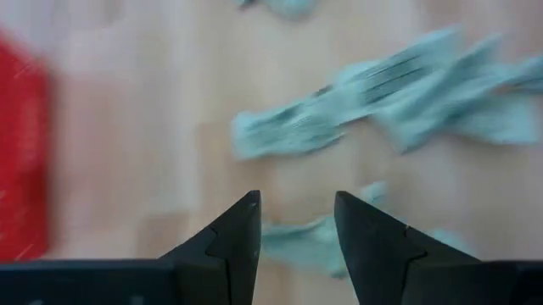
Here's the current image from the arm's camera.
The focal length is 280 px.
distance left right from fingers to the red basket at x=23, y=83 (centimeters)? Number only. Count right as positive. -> -16.1
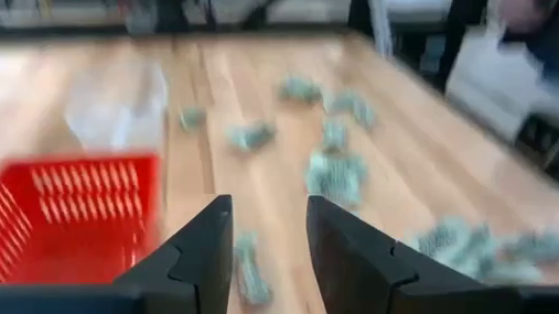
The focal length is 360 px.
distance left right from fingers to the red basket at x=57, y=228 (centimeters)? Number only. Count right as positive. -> -14.1
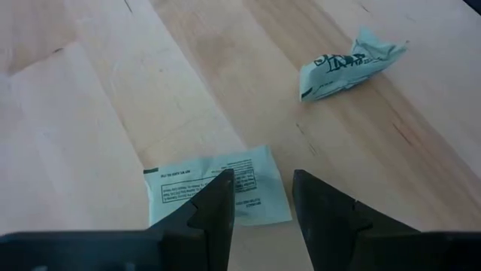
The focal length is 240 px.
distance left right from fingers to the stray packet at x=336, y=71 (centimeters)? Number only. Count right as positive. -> +3.2
